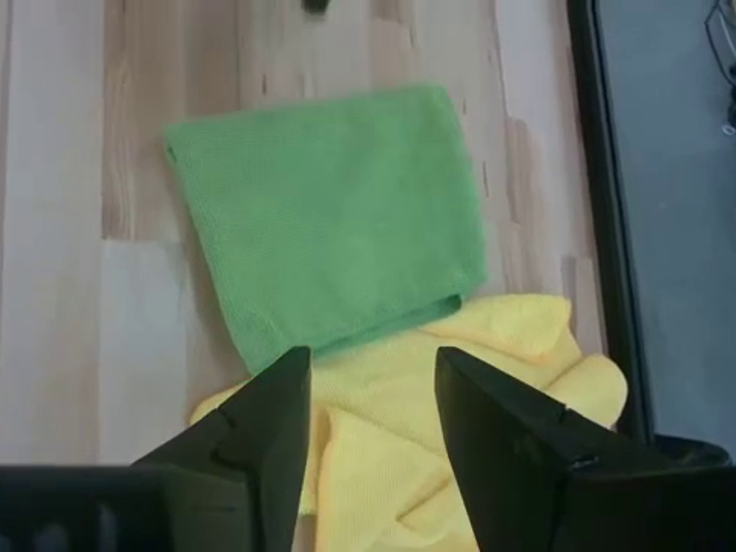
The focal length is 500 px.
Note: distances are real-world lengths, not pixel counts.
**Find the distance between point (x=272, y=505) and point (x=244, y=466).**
approximately 13mm

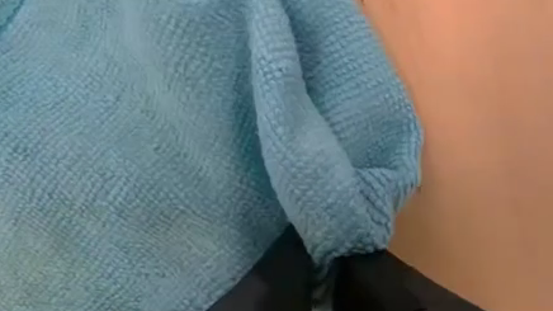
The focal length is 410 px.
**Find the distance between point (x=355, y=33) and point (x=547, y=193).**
approximately 55mm

